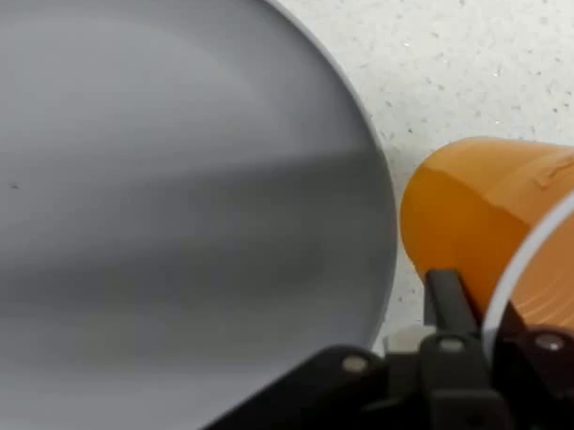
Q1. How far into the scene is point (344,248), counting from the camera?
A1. 12.6 in.

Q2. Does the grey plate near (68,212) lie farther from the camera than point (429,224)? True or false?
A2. True.

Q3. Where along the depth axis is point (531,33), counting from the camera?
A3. 11.7 in.

